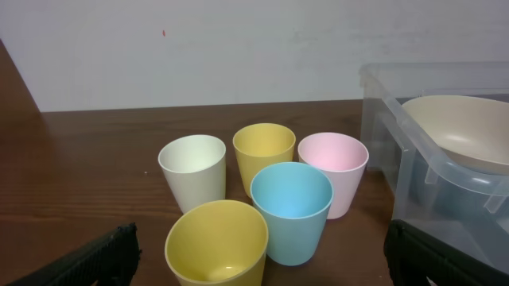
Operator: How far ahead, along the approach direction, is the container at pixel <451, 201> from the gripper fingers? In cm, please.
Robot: 10.2 centimetres.
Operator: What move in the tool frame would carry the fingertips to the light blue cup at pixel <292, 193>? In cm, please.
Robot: Move 4.0 centimetres to the right, 9.9 centimetres down and 15.6 centimetres forward.
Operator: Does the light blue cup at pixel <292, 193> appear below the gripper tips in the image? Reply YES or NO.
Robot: NO.
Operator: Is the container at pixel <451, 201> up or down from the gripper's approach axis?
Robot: In the gripper's own frame, pointing straight at the container at pixel <451, 201> requires the gripper to move down.
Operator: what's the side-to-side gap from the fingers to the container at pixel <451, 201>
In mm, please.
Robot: 166 millimetres to the right or so.
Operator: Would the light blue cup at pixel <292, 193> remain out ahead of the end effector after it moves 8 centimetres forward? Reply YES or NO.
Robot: YES
